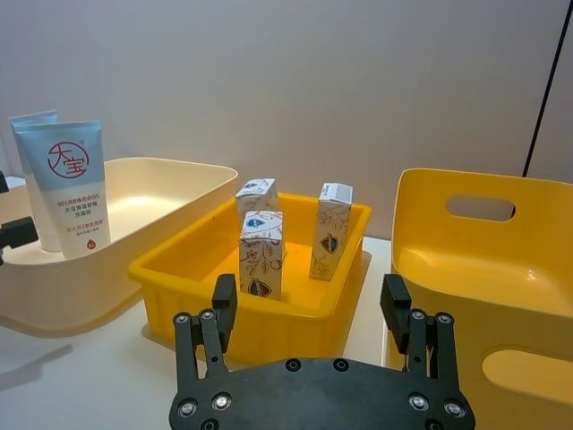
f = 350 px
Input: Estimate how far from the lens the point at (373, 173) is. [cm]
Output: 49.8
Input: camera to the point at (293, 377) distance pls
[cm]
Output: 11.4
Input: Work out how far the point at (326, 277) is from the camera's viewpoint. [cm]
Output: 40.5
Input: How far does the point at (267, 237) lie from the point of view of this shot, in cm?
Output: 28.3
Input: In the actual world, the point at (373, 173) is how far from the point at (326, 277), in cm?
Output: 17.8
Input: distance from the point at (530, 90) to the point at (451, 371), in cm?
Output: 40.3
